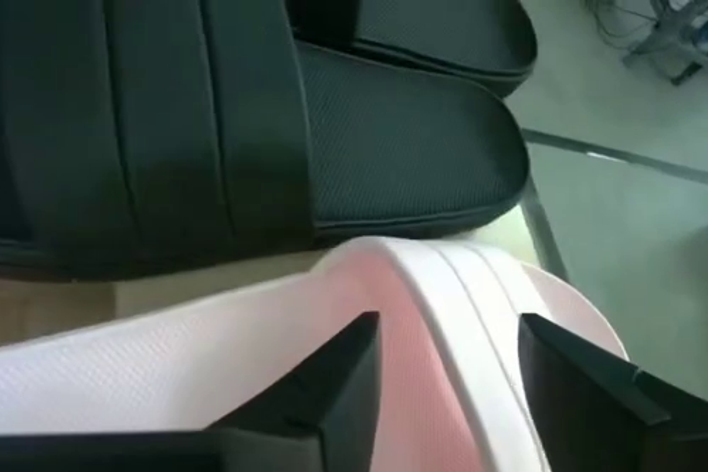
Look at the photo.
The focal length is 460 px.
Estimate depth: the shelved pink slide at [146, 373].
Answer: about 11.8 cm
Shift the hand to face the shelved pink slide at [146, 373]: how much over and up or down?
Answer: left 8.0 cm; down 1.5 cm
Need to know: does aligning with the black slide at [468, 37] require a leftward move of the jaws?
Answer: no
How much further along its pointing direction must the tool tip go to reach the level of the black slide at [468, 37]?
Answer: about 19.2 cm
